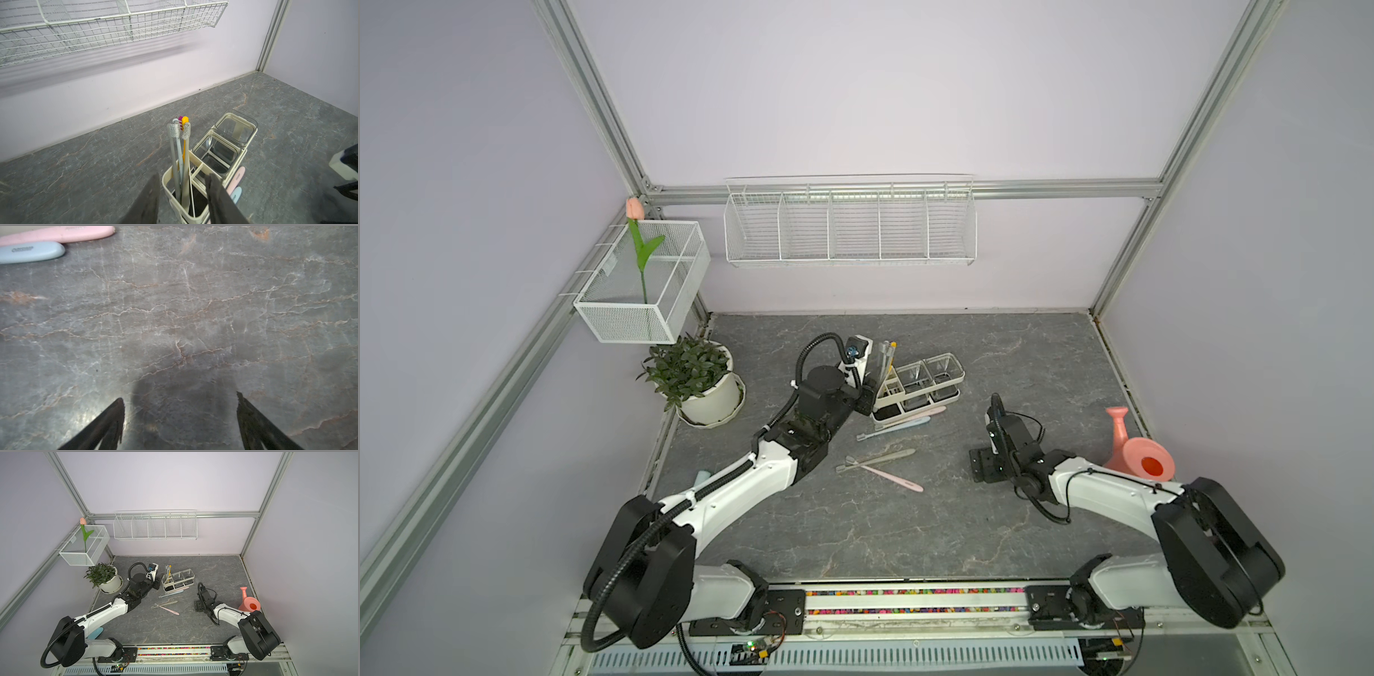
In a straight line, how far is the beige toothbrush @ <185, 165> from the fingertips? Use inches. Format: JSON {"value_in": 5.1}
